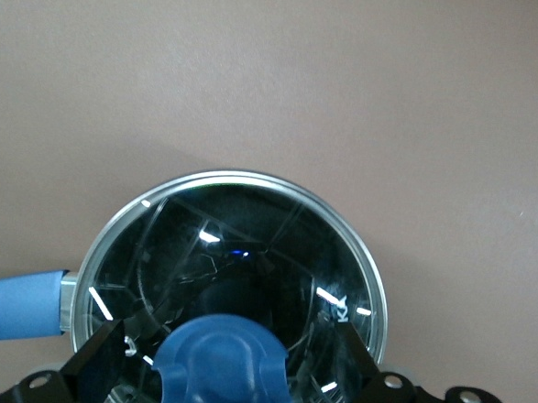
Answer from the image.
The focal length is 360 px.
If I want the fingers aimed exactly at the blue knob at pixel [223, 364], how do I shift them without going forward (centimeters)?
left: 0.2 centimetres, down: 0.3 centimetres
